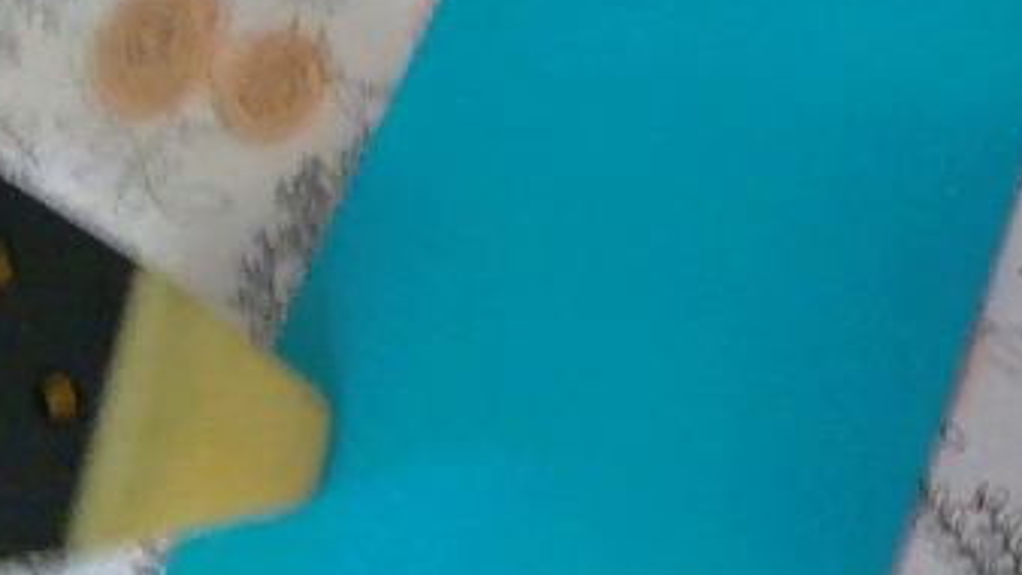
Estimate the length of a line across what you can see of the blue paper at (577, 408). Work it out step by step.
True size: about 10.0 cm
Opposite edges: (297, 303), (903, 530)
Apparent size = sqrt((903 - 297)^2 + (530 - 303)^2) = 647 px
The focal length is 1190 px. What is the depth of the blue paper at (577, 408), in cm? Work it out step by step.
Depth = focal length * true size / apparent size = 1190 * 10.0 / 647 = 18.4 cm
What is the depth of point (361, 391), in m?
0.179
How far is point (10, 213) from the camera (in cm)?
13.6
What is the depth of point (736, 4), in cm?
19.9
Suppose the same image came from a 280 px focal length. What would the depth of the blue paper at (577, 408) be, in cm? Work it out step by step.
Depth = focal length * true size / apparent size = 280 * 10.0 / 647 = 4.3 cm
